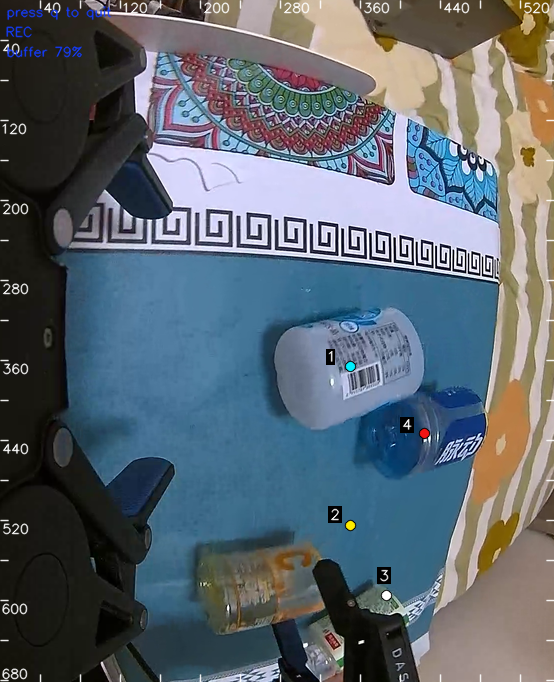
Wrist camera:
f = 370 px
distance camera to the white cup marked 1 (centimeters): 18.8
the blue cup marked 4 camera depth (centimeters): 22.4
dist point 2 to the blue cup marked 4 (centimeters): 12.1
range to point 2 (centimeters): 28.8
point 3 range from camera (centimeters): 28.6
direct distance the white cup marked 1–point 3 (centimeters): 26.1
